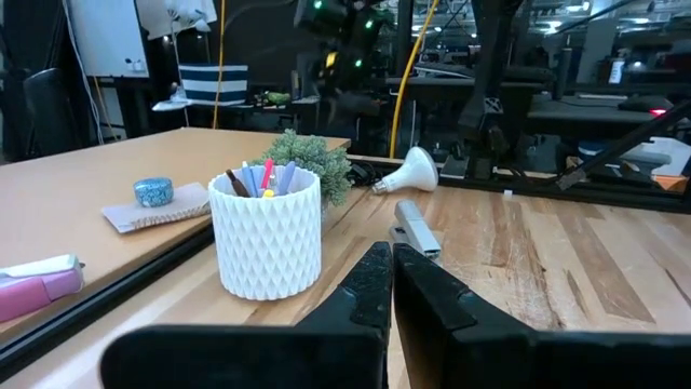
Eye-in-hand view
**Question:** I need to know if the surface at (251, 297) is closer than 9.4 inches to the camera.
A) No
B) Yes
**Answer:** A

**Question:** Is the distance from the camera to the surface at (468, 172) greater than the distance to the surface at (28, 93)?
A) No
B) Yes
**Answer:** A

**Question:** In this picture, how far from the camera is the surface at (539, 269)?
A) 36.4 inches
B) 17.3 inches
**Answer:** B

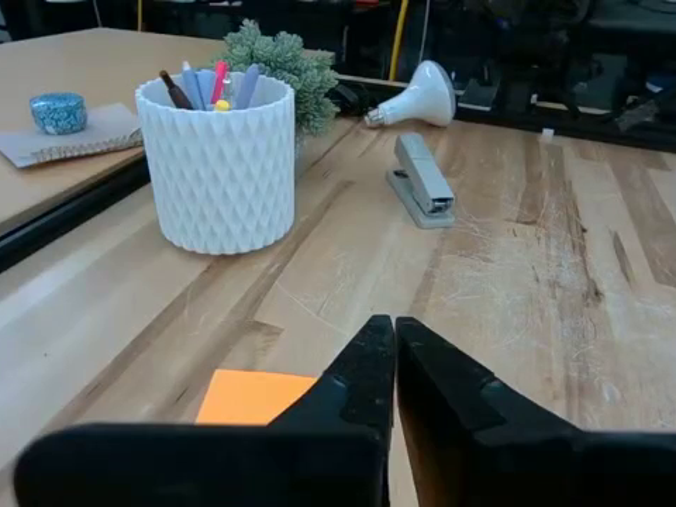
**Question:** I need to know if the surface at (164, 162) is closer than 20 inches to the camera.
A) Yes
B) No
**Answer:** A

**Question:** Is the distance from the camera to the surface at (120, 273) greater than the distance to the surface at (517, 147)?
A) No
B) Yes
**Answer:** A

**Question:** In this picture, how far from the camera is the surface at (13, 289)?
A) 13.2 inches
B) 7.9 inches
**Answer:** A

